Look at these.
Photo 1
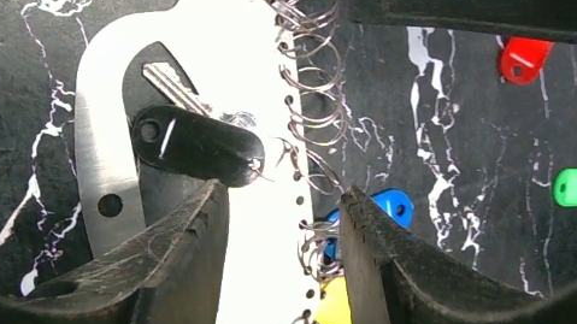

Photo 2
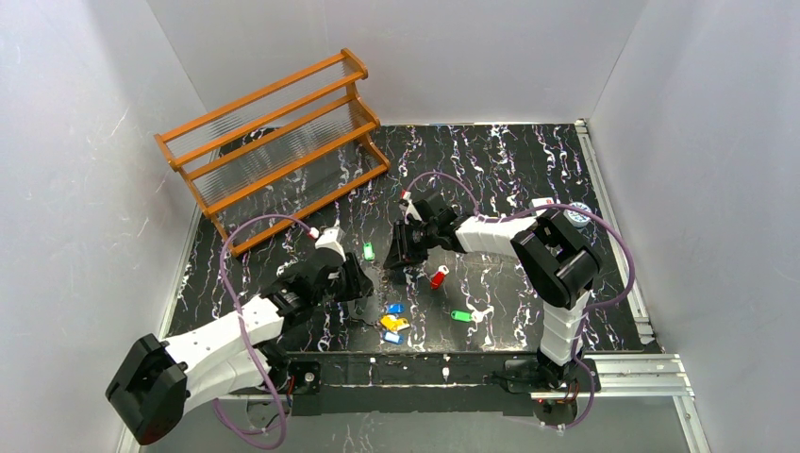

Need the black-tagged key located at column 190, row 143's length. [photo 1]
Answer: The overall length of the black-tagged key located at column 190, row 143 works out to 2.0 in.
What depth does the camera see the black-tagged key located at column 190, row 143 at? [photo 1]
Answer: Relative to the camera, the black-tagged key located at column 190, row 143 sits at a depth of 7.3 in.
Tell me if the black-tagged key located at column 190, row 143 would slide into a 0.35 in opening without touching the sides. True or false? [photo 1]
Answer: false
